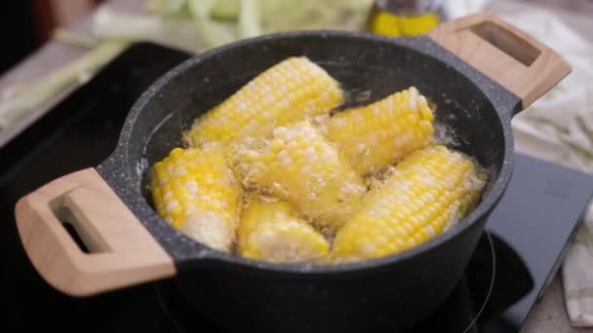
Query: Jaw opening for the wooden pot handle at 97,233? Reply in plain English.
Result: The wooden pot handle at 97,233 is roughly 5.5 centimeters across.
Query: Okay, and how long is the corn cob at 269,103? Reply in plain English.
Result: Based on the photo, the length of the corn cob at 269,103 is estimated at 9.9 centimeters.
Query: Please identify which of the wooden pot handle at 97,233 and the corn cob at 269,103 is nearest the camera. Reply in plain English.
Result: Looking at the wooden pot handle at 97,233 and the corn cob at 269,103, the camera sits closer to the wooden pot handle.
